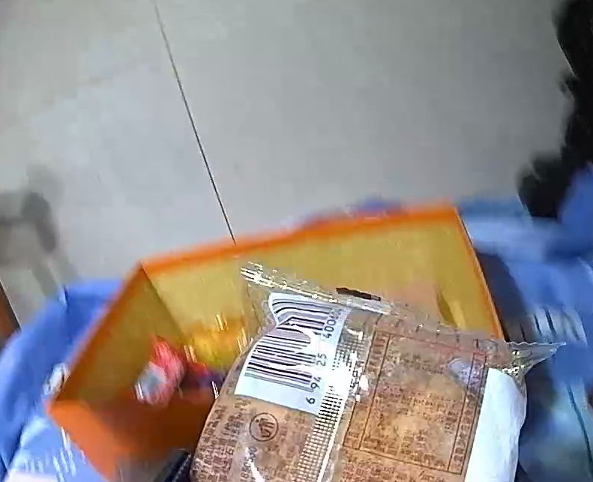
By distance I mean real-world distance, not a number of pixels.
**I'd like to know the distance between the point at (78, 225) and the point at (503, 112).**
62.3 centimeters.

**At what distance from the camera does the point at (453, 82) appear?**
52.2 centimeters.

**Is the distance from the camera to the point at (503, 112) greater than the distance to the point at (455, 253)?**
Yes.

**Pick the nearer of the point at (78, 225) and the point at (527, 139).**
The point at (527, 139).

**Taking 110 centimeters as the threshold, is the point at (316, 142) beyond it from the camera?**
No.

